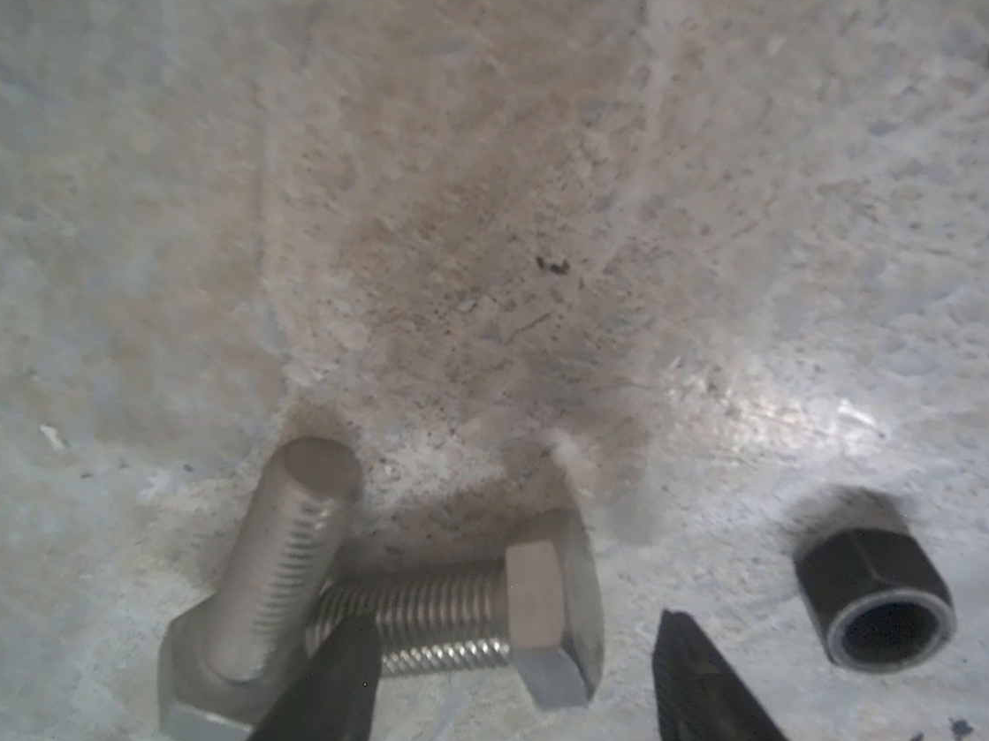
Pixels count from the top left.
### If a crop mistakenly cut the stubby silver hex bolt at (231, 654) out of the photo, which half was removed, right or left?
Left.

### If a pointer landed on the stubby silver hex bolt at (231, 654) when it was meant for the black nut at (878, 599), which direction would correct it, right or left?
Right.

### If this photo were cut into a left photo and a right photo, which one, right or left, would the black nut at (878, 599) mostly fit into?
Right.

